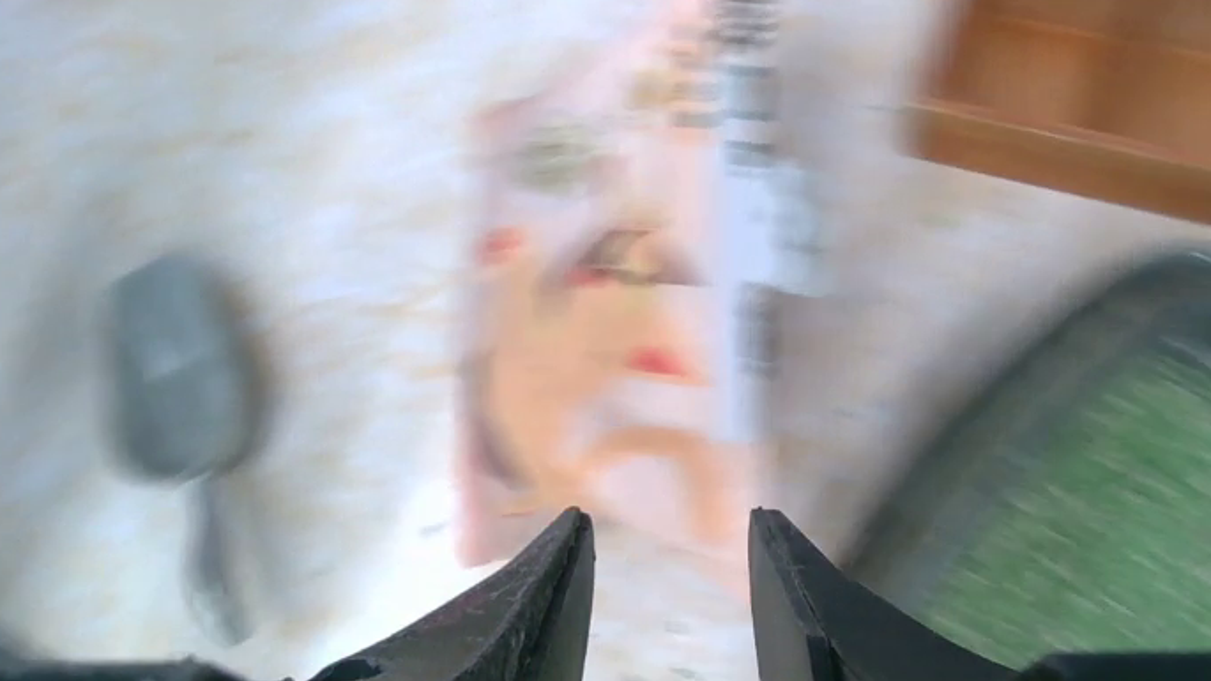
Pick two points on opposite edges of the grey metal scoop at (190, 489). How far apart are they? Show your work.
Physical size: about 21.3 cm
Edges: (178, 255), (197, 620)
Size in pixels = sqrt((197 - 178)^2 + (620 - 255)^2) = 365 px
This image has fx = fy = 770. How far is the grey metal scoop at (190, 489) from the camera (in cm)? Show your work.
Depth = focal length * physical size / size in pixels = 770 * 21.3 / 365 = 44.9 cm
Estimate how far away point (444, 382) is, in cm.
43.0
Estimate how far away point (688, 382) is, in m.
0.28
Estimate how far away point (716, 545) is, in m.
0.27
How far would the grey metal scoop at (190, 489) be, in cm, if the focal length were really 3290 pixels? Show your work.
Depth = focal length * physical size / size in pixels = 3290 * 21.3 / 365 = 192.0 cm
